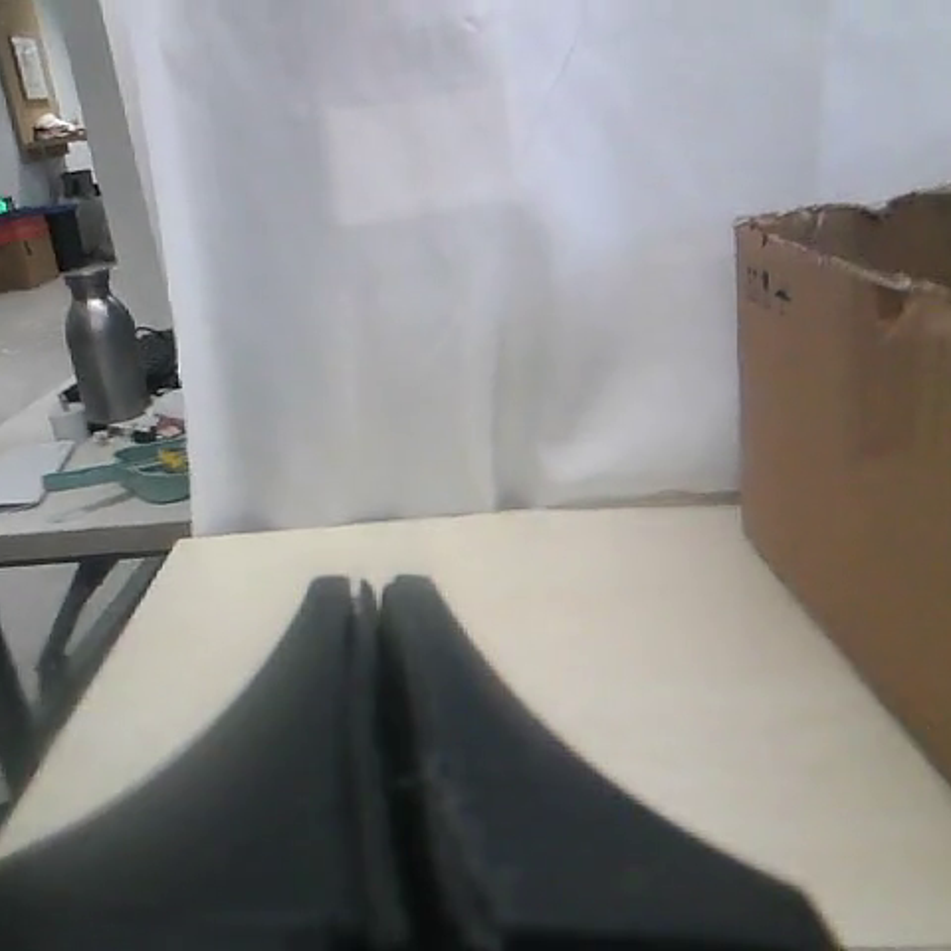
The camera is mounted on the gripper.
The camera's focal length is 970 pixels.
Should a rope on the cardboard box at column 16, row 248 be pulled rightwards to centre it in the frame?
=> yes
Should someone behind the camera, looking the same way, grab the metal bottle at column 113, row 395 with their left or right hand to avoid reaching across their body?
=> left
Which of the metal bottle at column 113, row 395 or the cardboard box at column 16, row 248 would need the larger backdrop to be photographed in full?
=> the cardboard box
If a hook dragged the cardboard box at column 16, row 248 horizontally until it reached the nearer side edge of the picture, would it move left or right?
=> left
